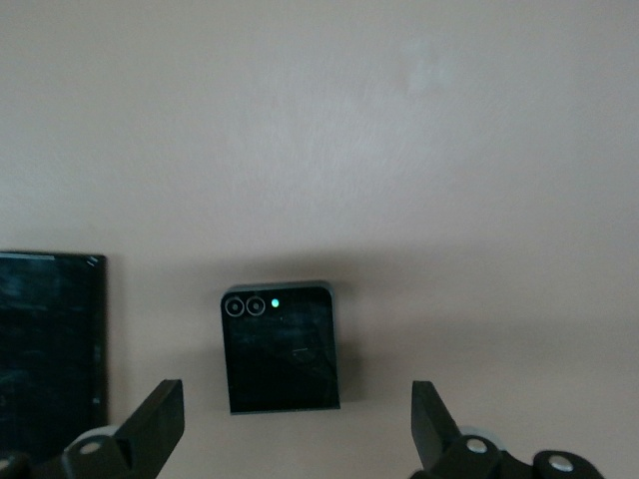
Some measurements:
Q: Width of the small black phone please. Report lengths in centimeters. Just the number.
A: 6.8
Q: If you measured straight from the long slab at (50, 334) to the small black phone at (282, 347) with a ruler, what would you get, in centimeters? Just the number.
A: 15.3
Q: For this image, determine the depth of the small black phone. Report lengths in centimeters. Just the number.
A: 23.8
